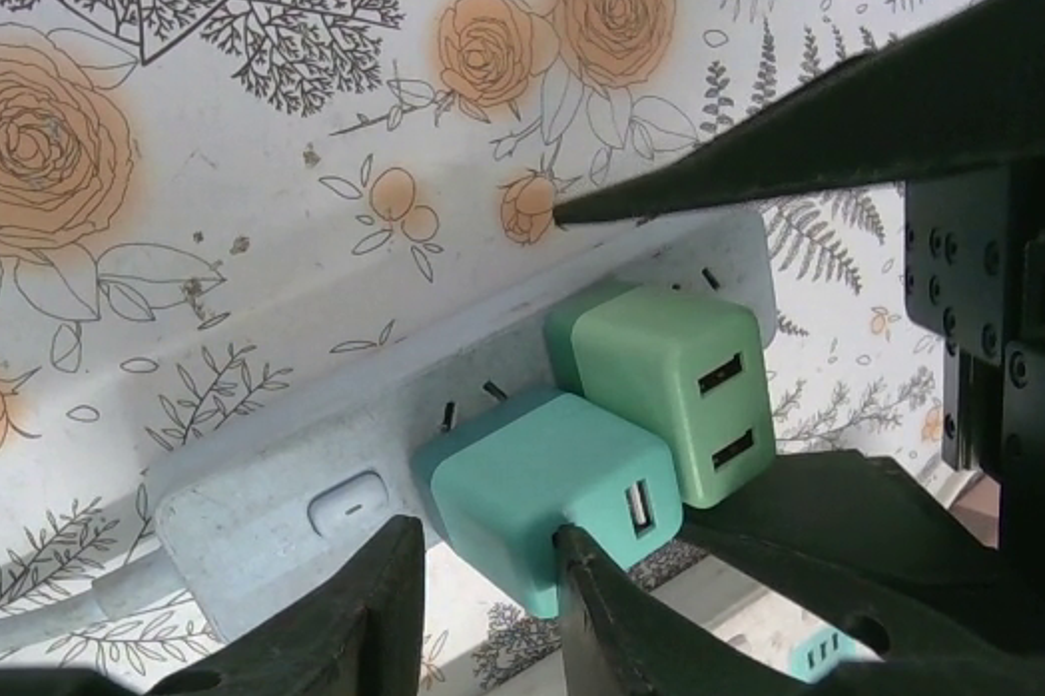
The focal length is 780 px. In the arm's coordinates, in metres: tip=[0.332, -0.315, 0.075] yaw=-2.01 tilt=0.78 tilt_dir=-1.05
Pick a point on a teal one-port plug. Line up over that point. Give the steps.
Teal one-port plug: pixel (549, 461)
Spot straight below the gripper: (486, 536)
Offset right in the image ≈ 0.015 m
Offset up in the image ≈ 0.012 m
Image right, in the arm's axes = (cos(yaw), sin(yaw)) = (cos(-2.01), sin(-2.01)) = (-0.425, -0.905)
Image up, in the arm's axes = (-sin(yaw), cos(yaw)) = (0.905, -0.425)
Move = offset right * image right + offset up * image up = 0.015 * (-0.425, -0.905) + 0.012 * (0.905, -0.425) = (0.004, -0.019) m
Goal = tip + move = (0.332, -0.315) + (0.004, -0.019) = (0.336, -0.334) m
Length of the move = sqrt(0.004^2 + (-0.019)^2) = 0.019 m
Lined up before moving (within 0.02 m)? 0.019 < 0.02, so yes
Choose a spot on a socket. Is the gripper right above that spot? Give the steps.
Socket: pixel (234, 497)
Spot straight below the gripper: (486, 536)
Offset right in the image ≈ -0.039 m
Offset up in the image ≈ 0.004 m
Image right, in the arm's axes = (cos(yaw), sin(yaw)) = (cos(-2.01), sin(-2.01)) = (-0.425, -0.905)
Image up, in the arm's axes = (-sin(yaw), cos(yaw)) = (0.905, -0.425)
Move = offset right * image right + offset up * image up = -0.039 * (-0.425, -0.905) + 0.004 * (0.905, -0.425) = (0.020, 0.034) m
Goal = tip + move = (0.332, -0.315) + (0.020, 0.034) = (0.352, -0.281) m
Length of the move = sqrt(0.020^2 + 0.034^2) = 0.039 m
Lined up (within 0.02 m)? 0.039 >= 0.02, so no
